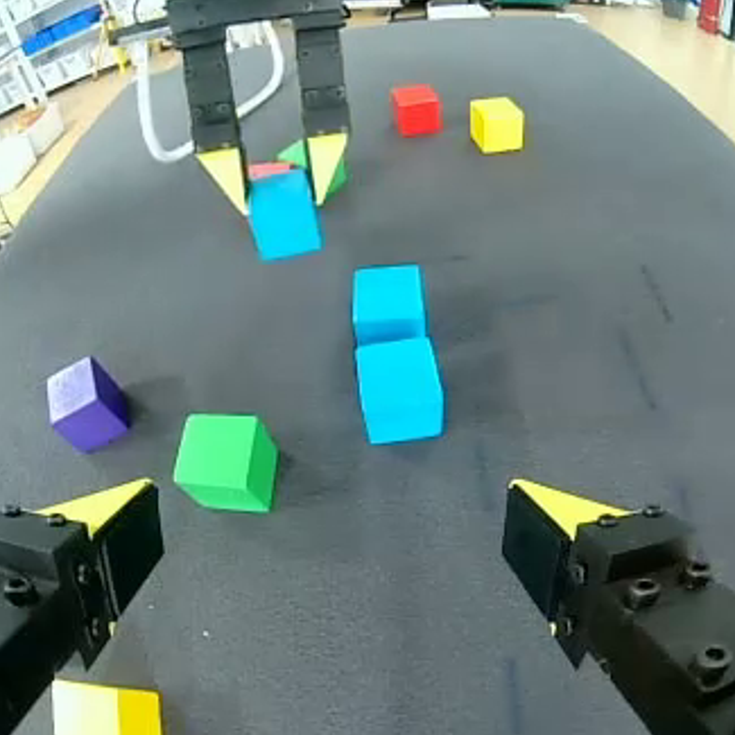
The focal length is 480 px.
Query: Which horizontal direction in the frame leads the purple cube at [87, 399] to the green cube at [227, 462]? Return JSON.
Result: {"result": "right"}
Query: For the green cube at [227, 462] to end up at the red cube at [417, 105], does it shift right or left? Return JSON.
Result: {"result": "right"}
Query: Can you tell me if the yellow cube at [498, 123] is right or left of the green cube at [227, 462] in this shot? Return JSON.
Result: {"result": "right"}
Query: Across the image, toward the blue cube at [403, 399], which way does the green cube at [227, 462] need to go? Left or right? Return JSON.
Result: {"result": "right"}
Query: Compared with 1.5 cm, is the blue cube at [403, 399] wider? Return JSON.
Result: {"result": true}
